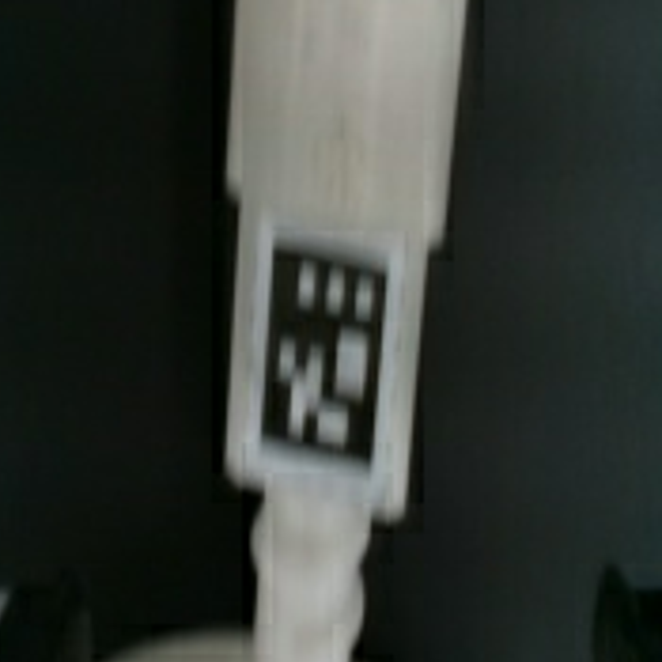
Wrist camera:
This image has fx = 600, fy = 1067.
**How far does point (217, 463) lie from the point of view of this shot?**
Approximately 5.5 in.

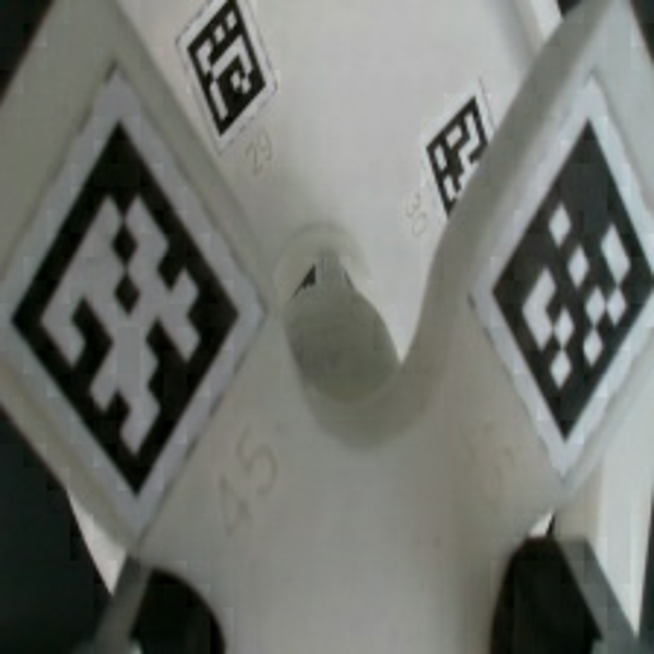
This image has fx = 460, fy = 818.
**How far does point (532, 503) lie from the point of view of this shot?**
Approximately 2.8 in.

